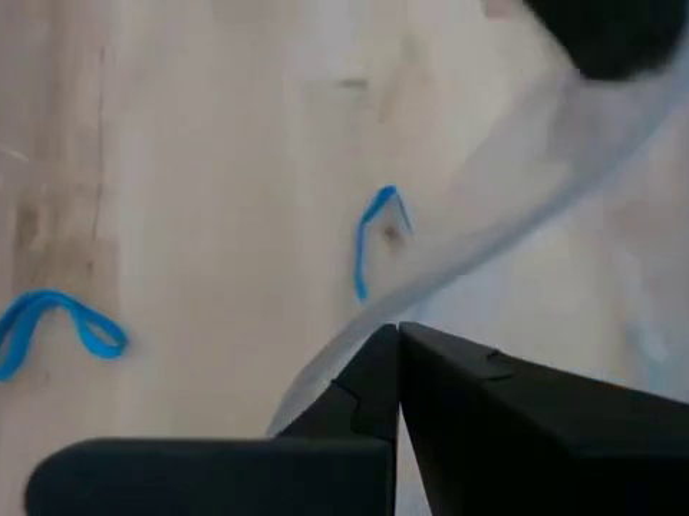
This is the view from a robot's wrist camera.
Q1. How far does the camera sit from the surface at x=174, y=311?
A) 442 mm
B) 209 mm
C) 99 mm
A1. B) 209 mm

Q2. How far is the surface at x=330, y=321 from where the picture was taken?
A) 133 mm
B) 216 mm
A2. B) 216 mm

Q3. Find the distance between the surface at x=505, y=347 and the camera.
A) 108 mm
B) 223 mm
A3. B) 223 mm

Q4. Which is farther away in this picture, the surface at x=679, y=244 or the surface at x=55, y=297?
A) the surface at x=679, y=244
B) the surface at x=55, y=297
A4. A) the surface at x=679, y=244

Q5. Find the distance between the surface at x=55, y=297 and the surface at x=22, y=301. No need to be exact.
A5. 13 mm

